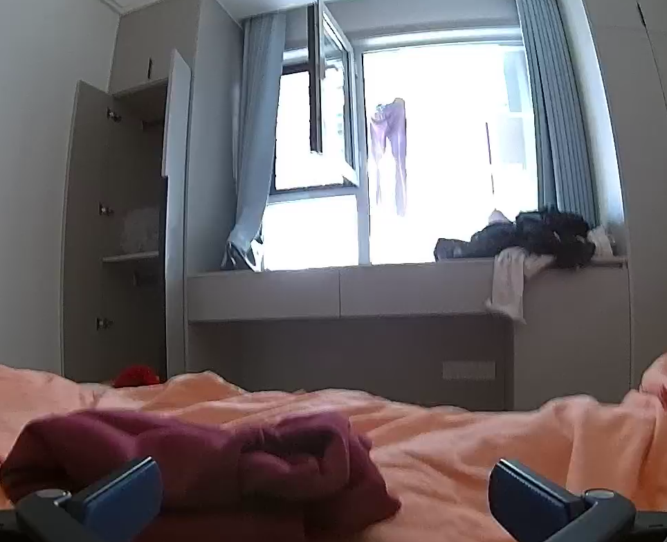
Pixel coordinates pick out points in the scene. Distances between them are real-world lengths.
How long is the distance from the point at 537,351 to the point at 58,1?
2.712m

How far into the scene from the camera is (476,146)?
274.7 centimetres

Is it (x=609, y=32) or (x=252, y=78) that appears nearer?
(x=609, y=32)

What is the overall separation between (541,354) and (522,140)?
1.392 metres

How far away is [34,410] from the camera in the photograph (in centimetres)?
77.9

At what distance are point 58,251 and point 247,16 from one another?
5.591 ft

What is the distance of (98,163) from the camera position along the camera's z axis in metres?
2.368

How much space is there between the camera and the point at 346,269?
202.1cm

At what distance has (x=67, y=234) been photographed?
215.5cm

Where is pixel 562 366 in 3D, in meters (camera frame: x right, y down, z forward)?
(0.853, 0.334, 1.746)

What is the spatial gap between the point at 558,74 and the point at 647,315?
1311 mm

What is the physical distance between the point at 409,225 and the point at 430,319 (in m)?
0.608

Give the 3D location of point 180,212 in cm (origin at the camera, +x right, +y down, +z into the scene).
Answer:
(-66.4, -26.8, 217.7)

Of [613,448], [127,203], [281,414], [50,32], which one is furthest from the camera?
[127,203]

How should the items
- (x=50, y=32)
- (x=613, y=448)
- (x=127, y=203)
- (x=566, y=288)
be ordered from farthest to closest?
(x=127, y=203), (x=50, y=32), (x=566, y=288), (x=613, y=448)

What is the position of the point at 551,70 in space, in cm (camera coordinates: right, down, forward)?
(109.7, -105.1, 230.8)

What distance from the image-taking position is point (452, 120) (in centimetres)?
281.7

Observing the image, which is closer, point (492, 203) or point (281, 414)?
point (281, 414)

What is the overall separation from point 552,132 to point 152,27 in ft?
6.976

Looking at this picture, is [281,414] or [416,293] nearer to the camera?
[281,414]

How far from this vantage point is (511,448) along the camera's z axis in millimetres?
439

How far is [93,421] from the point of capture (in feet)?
0.942

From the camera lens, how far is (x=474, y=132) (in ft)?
9.063
